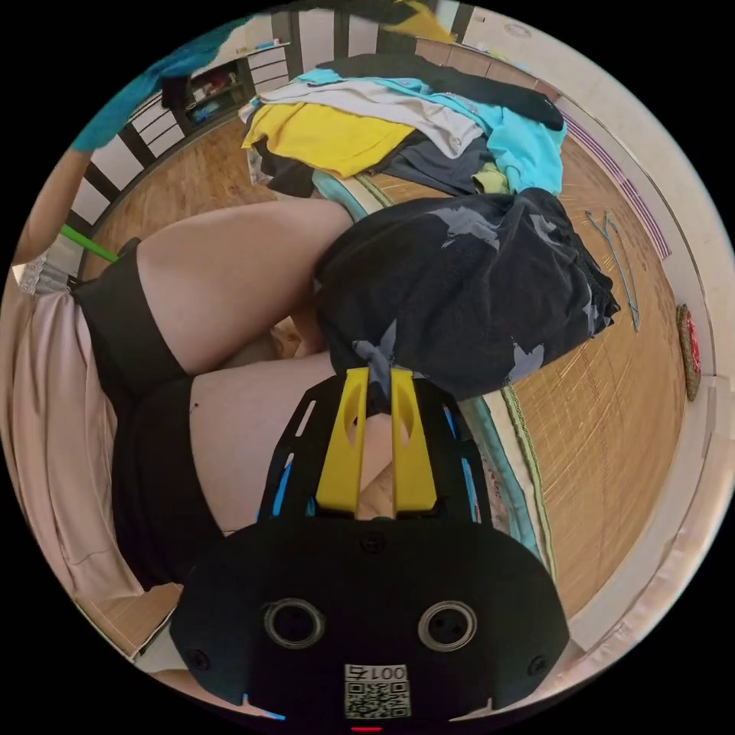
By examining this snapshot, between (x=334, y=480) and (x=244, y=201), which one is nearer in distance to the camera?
(x=334, y=480)

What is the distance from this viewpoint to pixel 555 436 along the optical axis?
218 millimetres

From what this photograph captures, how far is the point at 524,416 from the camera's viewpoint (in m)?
0.214

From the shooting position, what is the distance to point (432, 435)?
3.07 inches

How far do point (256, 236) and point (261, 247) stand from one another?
14mm

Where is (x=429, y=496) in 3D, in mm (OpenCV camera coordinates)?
(19, 39, 59)

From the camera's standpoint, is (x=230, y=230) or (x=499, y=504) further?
(x=499, y=504)

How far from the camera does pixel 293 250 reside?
0.197 metres

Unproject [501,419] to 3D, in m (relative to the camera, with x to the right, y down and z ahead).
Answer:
(0.150, 0.053, 0.214)

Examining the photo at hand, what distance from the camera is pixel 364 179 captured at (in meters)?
0.219

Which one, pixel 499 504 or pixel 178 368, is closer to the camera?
pixel 178 368

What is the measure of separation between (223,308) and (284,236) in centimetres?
9.7

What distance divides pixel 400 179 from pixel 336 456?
33.9cm

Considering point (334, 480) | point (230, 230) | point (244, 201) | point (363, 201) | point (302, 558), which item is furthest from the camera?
point (244, 201)

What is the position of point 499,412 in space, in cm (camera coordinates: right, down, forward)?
(14.7, 4.5, 21.4)

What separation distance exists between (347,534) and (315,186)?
38.3 cm

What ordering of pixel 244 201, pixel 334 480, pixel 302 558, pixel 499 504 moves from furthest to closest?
pixel 244 201 > pixel 499 504 > pixel 334 480 > pixel 302 558

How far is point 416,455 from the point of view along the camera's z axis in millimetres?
72

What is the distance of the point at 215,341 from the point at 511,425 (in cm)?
34.1

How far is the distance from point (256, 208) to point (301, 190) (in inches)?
5.20

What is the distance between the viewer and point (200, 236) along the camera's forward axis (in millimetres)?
151

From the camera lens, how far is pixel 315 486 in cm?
6.2

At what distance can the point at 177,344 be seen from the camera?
167mm
